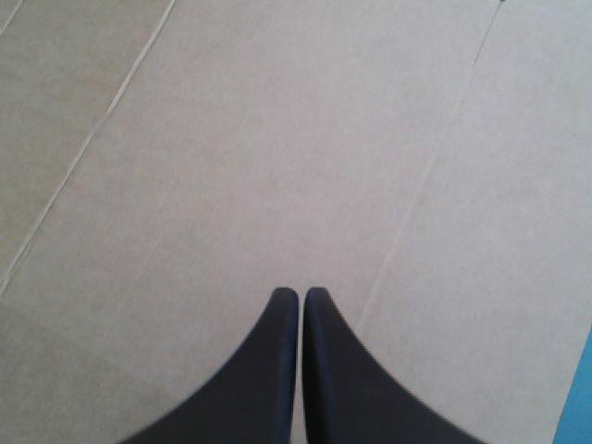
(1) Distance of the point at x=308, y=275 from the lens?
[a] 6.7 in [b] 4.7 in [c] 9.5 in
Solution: [c] 9.5 in
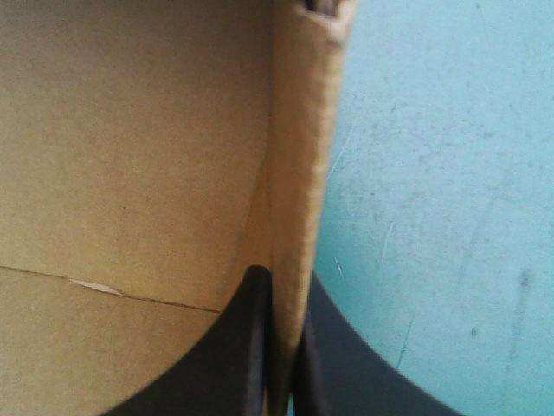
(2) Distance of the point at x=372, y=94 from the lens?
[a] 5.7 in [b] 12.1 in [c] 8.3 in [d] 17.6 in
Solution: [c] 8.3 in
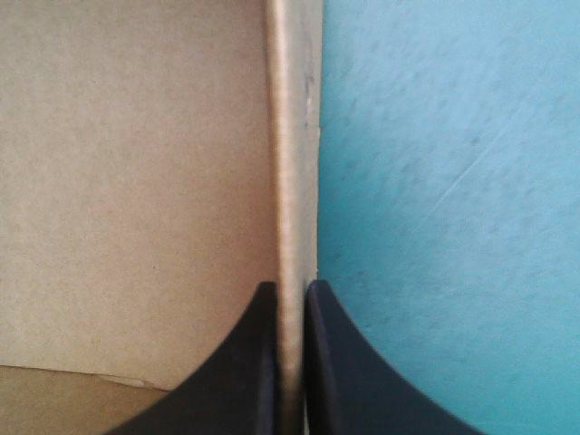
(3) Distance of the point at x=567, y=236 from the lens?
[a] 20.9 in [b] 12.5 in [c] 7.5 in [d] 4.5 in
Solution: [c] 7.5 in
